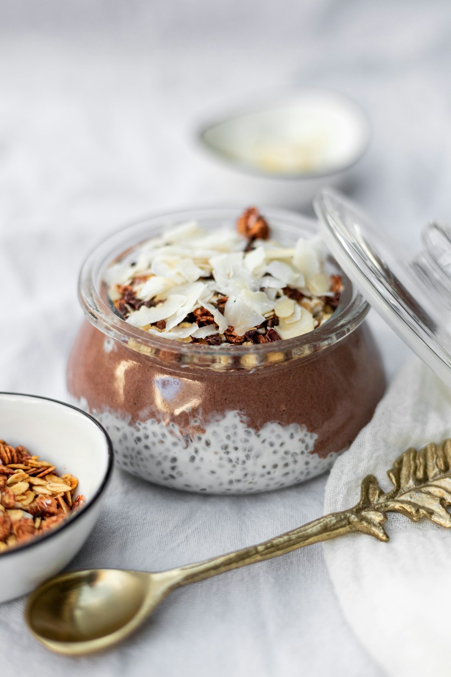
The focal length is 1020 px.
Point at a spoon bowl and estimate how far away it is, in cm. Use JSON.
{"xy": [93, 608], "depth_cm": 24.8}
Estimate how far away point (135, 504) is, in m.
0.287
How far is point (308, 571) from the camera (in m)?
0.268
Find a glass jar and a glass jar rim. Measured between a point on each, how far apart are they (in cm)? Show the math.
Glass jar: pixel (224, 385), depth ≈ 27.2 cm
Glass jar rim: pixel (202, 351), depth ≈ 26.5 cm
Offset across the image ≈ 1.1 cm
Depth offset = 27.2 − 26.5 = 0.7 cm
Total distance = √(offset across the image² + depth offset²) = √(1.1² + 0.7²) = 1.3 cm
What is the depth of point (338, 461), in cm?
28.5
